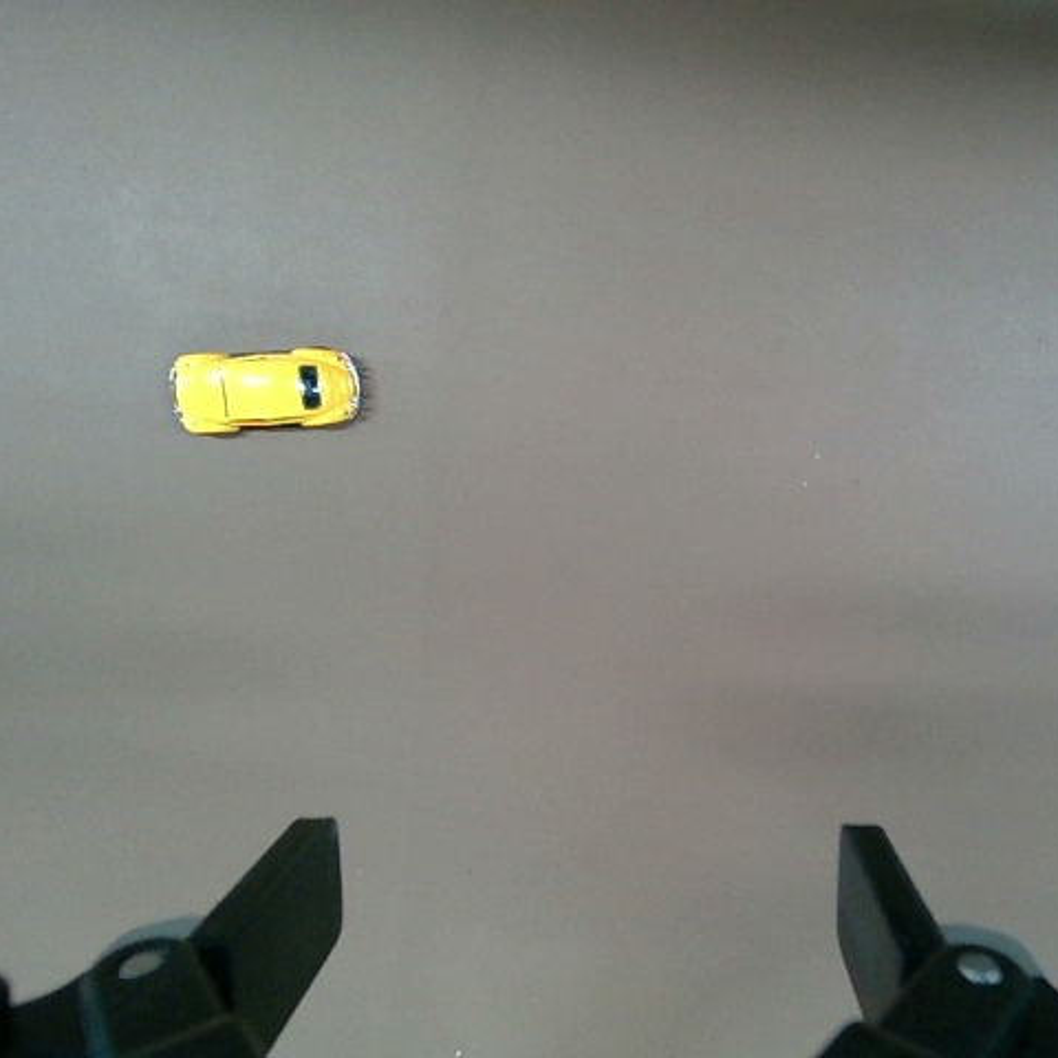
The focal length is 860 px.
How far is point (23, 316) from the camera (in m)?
0.51
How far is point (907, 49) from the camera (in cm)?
51.7
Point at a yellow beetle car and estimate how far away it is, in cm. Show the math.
Position in the image: (292, 386)
Endpoints: (173, 395), (360, 385)
Apparent size = sqrt((360 - 173)^2 + (395 - 385)^2) = 187 px
Actual size ≈ 10.8 cm
Distance from the camera = focal length * actual size / apparent size = 860 * 10.8 / 187 = 49.7 cm
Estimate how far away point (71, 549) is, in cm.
53.4
